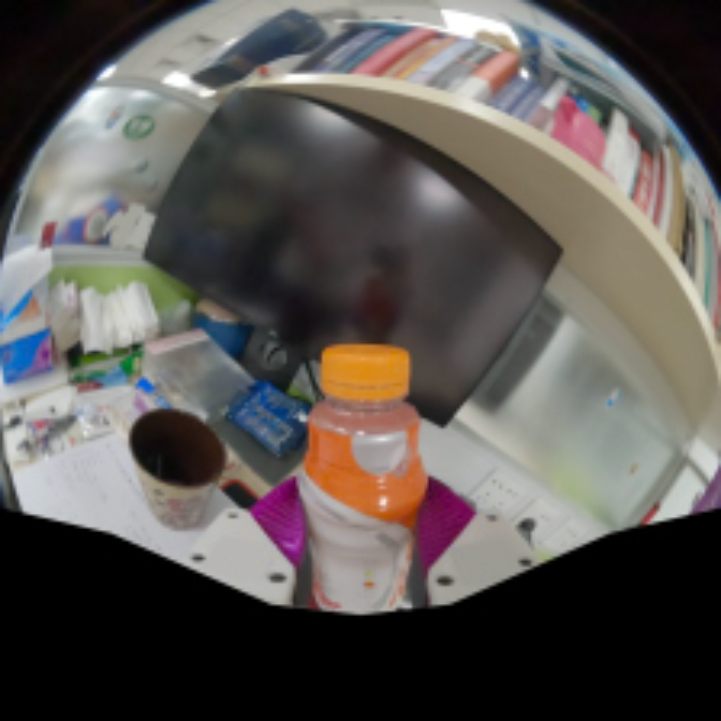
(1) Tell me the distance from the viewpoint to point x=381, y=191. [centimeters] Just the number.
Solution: 29.8
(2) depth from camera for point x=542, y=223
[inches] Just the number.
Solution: 11.0
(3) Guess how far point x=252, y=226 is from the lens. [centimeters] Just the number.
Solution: 32.1
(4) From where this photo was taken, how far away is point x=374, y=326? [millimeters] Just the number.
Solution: 355
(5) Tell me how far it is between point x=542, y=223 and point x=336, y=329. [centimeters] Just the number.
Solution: 31.5
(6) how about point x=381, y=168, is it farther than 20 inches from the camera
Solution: No.
